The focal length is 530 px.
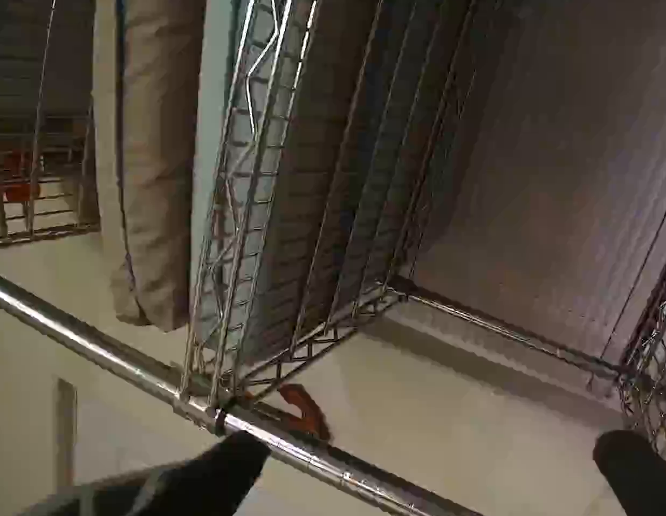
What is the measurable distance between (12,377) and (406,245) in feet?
3.786

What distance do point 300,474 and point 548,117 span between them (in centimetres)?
79.3

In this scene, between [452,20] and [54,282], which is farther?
[54,282]

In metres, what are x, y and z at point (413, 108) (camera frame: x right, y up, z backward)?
(0.085, 0.167, -0.584)

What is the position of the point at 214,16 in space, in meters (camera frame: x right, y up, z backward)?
(-0.086, 0.172, -0.388)

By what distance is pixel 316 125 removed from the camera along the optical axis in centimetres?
41.9

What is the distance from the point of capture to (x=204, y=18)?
0.407 m

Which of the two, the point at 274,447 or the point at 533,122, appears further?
the point at 533,122

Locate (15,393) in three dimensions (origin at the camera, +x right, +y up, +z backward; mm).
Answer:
(-835, -337, -1365)

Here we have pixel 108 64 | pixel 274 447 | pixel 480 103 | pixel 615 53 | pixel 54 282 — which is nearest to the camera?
pixel 274 447

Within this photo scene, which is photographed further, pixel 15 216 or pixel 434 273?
pixel 15 216

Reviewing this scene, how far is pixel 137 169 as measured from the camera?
440mm

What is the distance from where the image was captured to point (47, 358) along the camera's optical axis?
1.272m

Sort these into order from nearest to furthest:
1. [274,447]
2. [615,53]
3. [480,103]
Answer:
[274,447] < [615,53] < [480,103]

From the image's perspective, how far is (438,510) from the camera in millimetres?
323

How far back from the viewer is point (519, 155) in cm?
81.7

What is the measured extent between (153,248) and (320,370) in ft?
1.787

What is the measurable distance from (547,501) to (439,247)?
0.478 m

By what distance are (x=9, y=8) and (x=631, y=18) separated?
901mm

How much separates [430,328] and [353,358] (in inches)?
6.08

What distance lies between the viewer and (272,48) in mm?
338

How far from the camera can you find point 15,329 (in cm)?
130.3

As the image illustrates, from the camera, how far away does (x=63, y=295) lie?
1199mm
